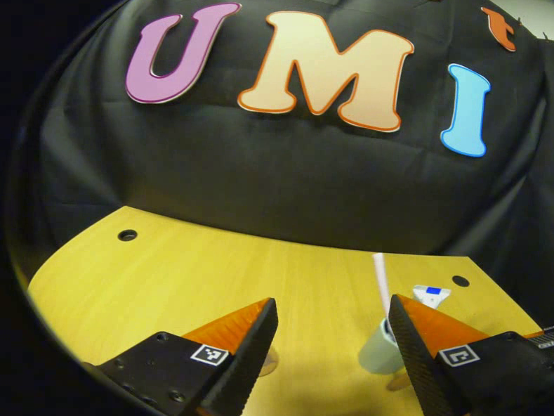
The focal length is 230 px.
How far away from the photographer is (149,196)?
536 millimetres

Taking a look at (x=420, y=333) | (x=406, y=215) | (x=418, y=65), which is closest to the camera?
(x=420, y=333)

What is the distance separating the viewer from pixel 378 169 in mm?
461

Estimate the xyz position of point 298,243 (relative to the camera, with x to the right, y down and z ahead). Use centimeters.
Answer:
(5.1, 10.2, 56.1)

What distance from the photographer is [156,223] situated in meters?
0.528

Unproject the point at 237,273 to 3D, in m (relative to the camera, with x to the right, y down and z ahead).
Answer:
(-0.081, 0.142, 0.417)

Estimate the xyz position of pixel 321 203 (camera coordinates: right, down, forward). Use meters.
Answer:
(0.101, -0.012, 0.510)

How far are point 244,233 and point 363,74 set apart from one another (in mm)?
505

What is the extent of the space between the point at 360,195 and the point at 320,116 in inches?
8.86

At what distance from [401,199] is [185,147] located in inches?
21.05

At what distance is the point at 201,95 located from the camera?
410 millimetres

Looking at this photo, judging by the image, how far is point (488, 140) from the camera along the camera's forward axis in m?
0.374

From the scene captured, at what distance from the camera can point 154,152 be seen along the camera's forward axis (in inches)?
18.75

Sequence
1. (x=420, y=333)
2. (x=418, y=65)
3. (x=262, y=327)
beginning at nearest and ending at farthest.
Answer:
(x=420, y=333) < (x=262, y=327) < (x=418, y=65)

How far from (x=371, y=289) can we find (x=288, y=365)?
0.260 m

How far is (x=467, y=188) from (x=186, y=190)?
0.732 meters

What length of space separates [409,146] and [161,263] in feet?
1.987

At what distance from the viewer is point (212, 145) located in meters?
0.464

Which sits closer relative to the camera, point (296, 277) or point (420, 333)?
point (420, 333)

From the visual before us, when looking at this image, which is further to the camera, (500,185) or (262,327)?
(500,185)

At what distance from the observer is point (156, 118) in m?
0.436

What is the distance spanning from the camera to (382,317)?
325 mm

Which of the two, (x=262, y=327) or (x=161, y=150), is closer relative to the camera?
(x=262, y=327)
